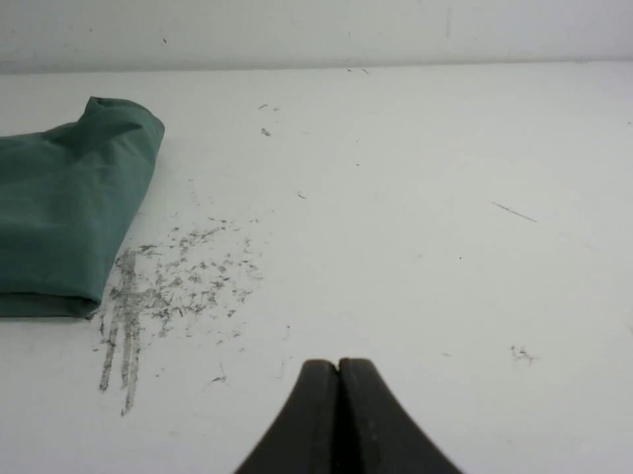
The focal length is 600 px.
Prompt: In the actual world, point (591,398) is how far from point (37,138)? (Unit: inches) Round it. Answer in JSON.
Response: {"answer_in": 17}

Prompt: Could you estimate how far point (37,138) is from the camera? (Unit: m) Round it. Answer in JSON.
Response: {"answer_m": 0.49}

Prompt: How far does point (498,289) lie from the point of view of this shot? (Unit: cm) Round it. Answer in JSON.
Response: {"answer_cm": 37}

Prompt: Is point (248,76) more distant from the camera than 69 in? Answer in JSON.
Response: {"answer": false}

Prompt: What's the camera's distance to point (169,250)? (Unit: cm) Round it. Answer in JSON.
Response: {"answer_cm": 41}

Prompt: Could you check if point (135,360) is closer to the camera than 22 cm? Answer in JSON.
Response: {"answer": false}

